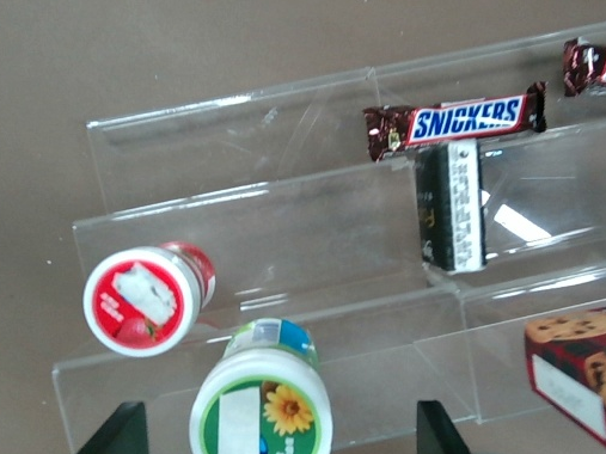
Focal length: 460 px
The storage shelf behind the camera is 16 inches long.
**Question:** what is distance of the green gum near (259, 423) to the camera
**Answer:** approximately 16.9 centimeters

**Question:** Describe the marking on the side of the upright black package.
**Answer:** It has a white strip with dark printed characters running along it.

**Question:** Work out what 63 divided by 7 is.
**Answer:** 9

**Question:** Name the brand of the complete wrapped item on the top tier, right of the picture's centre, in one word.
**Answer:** Snickers

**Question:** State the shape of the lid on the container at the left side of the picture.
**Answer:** Round

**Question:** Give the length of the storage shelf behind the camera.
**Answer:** 16 inches

